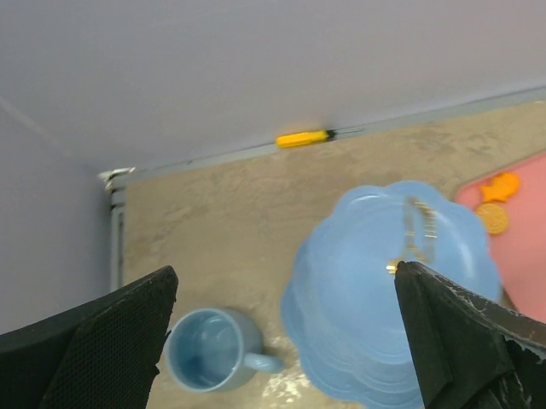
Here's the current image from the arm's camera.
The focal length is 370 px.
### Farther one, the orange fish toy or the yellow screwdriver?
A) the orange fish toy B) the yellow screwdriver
B

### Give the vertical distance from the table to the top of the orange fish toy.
19mm

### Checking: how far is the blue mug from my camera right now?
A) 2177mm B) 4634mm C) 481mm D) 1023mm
C

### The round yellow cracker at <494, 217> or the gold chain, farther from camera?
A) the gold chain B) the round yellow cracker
B

